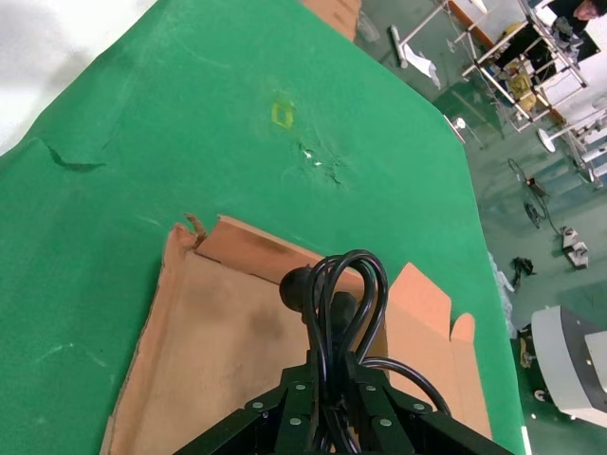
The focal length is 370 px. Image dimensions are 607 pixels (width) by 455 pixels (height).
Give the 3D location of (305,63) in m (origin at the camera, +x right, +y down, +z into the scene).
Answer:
(0.000, -0.257, 0.570)

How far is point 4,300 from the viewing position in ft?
0.76

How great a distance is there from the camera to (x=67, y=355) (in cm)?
23.7

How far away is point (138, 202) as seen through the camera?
1.024ft

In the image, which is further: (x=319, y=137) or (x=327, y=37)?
(x=327, y=37)

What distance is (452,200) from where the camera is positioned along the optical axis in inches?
25.99

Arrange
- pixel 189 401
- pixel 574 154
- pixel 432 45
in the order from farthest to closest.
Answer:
pixel 574 154 → pixel 432 45 → pixel 189 401

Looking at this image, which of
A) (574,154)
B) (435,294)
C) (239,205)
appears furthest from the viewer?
(574,154)

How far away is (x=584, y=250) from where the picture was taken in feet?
11.42

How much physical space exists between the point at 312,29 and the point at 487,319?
55.0cm

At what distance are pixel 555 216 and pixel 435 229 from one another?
3851 millimetres

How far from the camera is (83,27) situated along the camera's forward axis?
1.190ft

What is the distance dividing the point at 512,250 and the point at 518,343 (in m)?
0.90

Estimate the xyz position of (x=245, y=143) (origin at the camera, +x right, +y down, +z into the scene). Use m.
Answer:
(-0.068, -0.097, 0.418)

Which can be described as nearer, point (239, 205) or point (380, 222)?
point (239, 205)

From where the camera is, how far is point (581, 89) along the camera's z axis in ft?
13.84

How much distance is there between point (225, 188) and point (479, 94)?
14.581 feet

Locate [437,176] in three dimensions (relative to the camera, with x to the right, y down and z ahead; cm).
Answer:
(23.8, -9.6, 66.9)

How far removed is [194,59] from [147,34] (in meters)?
0.07

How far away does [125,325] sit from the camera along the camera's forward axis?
265 mm

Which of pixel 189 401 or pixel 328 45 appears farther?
pixel 328 45

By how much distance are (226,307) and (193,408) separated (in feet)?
0.27

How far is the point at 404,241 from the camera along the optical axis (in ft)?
1.70
